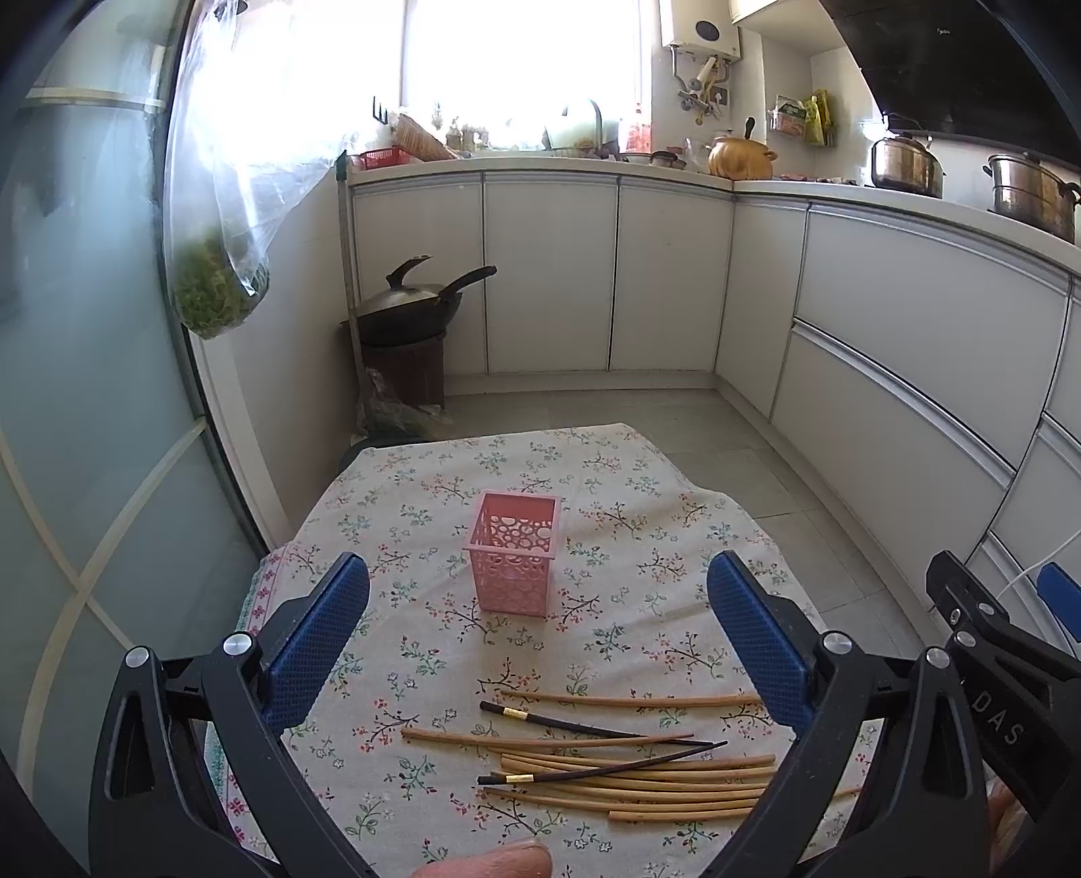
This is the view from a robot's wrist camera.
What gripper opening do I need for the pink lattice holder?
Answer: 0.073 m
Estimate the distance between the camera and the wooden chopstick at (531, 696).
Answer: 0.303 m
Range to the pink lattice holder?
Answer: 0.347 m
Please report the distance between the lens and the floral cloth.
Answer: 0.365 m
